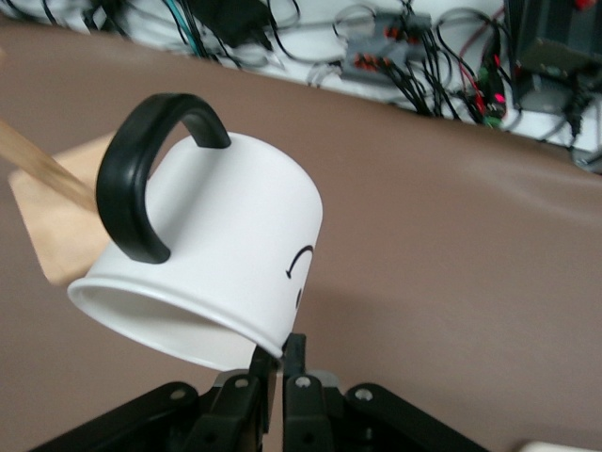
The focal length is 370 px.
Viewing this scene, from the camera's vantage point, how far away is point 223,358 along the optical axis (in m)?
0.173

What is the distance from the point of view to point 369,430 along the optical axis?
0.342 ft

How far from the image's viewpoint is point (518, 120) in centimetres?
58.6

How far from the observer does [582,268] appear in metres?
0.530

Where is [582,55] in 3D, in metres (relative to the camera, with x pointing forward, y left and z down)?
(0.505, -0.389, -0.244)

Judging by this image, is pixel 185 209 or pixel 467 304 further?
pixel 467 304

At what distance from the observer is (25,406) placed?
418 millimetres

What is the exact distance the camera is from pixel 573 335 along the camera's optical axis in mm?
503

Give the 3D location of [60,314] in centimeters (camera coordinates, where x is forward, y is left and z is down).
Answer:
(44.7, 30.1, 10.4)

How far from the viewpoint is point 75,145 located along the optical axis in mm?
503

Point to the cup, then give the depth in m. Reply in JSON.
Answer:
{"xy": [226, 236], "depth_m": 0.134}

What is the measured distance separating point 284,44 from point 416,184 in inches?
12.16

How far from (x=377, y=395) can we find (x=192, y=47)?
1.953 ft

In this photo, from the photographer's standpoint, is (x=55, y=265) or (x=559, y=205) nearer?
(x=55, y=265)

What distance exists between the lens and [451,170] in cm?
55.0

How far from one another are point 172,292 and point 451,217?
0.486 m

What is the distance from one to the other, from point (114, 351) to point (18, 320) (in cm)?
12.3

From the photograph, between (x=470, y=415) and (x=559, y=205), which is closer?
(x=470, y=415)
